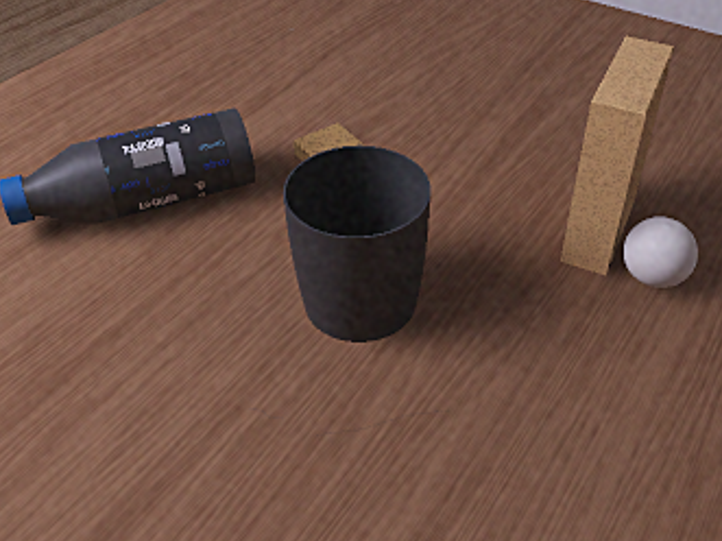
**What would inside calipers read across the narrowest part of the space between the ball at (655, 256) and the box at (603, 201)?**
5 millimetres

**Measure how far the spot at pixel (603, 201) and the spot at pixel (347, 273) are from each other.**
159 millimetres

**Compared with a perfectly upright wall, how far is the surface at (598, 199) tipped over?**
0°

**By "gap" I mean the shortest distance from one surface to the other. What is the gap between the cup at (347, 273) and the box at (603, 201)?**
90 millimetres

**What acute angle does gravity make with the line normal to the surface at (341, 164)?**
89°

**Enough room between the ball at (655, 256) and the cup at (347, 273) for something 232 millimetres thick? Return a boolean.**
false

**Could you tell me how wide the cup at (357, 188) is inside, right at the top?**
76 millimetres

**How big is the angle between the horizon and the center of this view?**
45°

